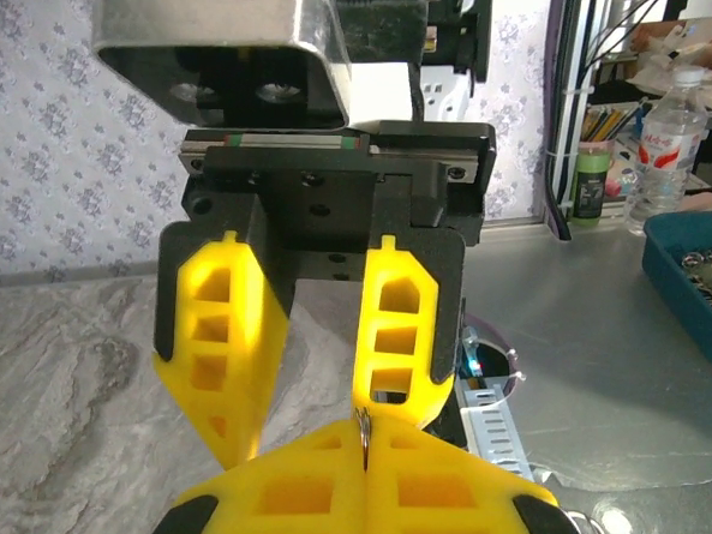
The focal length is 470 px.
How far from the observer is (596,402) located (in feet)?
1.51

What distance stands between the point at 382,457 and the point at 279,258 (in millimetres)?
99

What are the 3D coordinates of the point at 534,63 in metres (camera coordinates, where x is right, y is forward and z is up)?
(0.241, 0.633, 0.275)

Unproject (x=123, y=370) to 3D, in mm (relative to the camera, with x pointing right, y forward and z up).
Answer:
(-277, 555, -123)

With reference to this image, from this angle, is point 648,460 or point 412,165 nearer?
point 412,165

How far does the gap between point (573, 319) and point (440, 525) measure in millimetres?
559

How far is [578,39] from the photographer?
22.83 inches

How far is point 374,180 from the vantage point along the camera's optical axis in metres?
0.13

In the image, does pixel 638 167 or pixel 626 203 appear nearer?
pixel 638 167

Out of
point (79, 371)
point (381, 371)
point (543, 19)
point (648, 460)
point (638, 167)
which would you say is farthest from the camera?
point (638, 167)

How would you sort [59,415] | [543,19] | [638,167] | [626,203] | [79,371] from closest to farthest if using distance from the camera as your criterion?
[59,415] → [79,371] → [543,19] → [638,167] → [626,203]

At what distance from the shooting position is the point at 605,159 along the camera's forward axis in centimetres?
68.2

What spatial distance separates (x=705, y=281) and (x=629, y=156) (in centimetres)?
37.7

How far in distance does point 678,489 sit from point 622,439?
0.05 m

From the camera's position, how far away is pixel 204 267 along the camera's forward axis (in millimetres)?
128

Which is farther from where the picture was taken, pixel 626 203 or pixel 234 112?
pixel 626 203

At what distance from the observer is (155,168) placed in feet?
2.32

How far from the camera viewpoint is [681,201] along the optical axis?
652mm

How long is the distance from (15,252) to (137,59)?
87.5 cm

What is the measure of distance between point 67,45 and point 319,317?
19.04 inches

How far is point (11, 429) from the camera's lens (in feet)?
1.63

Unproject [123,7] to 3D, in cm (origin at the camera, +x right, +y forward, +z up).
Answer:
(-4.0, 8.0, 4.5)

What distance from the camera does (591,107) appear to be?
0.68m
